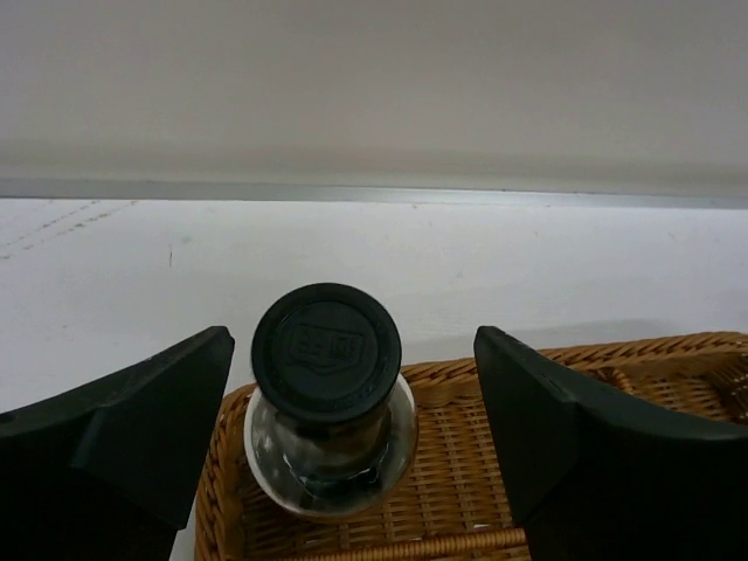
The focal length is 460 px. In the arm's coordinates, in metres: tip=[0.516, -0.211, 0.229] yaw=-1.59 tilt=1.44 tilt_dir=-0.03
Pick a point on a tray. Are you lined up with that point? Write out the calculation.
Tray: pixel (608, 357)
Where the gripper would land if lowered straight down: (338, 460)
Offset right in the picture ≈ 0.180 m
Offset up in the picture ≈ 0.057 m
Picture right, in the arm's axes = (cos(yaw), sin(yaw)) = (cos(-1.59), sin(-1.59)) = (-0.019, -1.000)
Picture up, in the arm's axes = (-sin(yaw), cos(yaw)) = (1.000, -0.019)
Move = offset right · picture right + offset up · picture up = 0.180 · (-0.019, -1.000) + 0.057 · (1.000, -0.019) = (0.054, -0.181) m
Goal = tip + move = (0.516, -0.211) + (0.054, -0.181) = (0.570, -0.392) m
Distance to move = √(0.054² + (-0.181)²) = 0.189 m
Lined up (within 0.02 m)? 0.189 ≥ 0.02, so no
